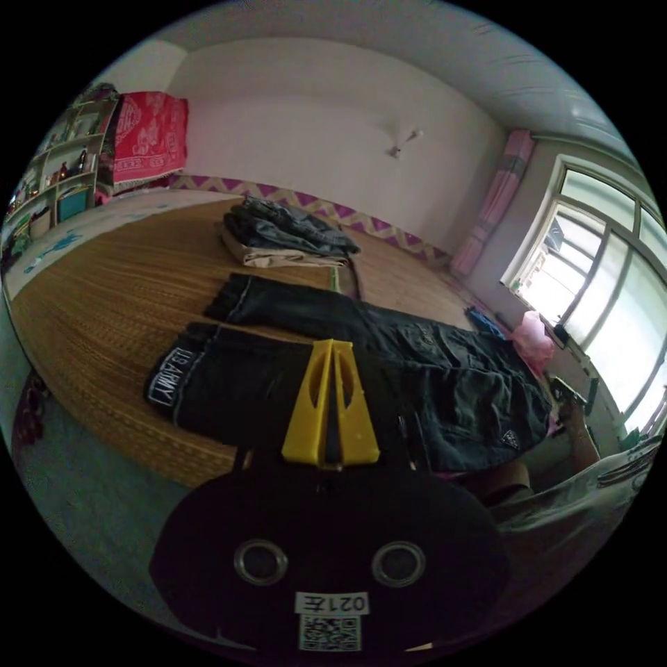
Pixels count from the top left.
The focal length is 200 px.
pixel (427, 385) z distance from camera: 42 centimeters
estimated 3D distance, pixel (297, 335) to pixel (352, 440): 36 centimeters
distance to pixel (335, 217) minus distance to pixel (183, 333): 178 centimeters
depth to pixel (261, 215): 52 centimeters
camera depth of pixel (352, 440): 7 centimeters
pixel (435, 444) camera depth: 33 centimeters
